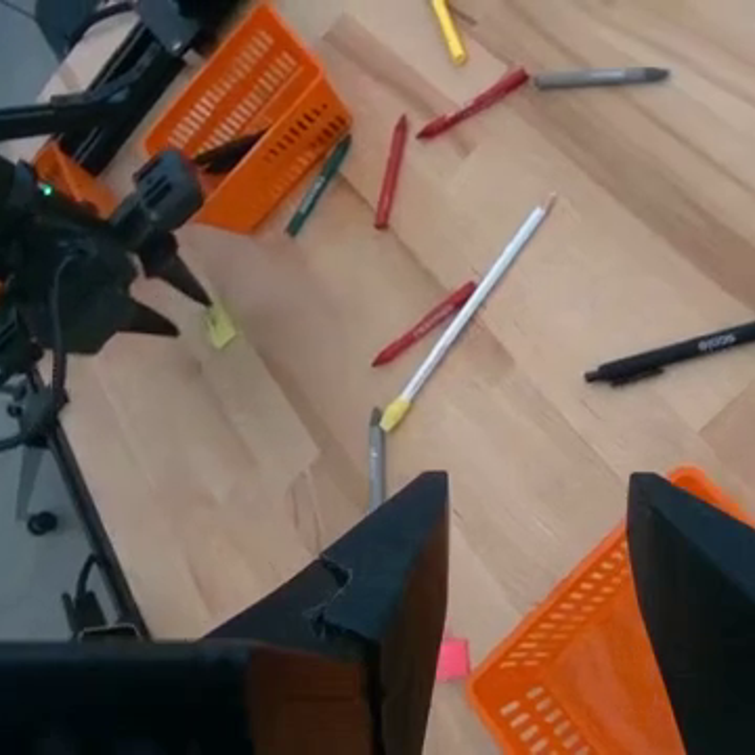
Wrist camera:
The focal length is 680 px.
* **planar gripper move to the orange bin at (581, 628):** Right: 2 inches, down: 7 inches.
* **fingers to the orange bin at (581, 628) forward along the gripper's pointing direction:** 7 inches.
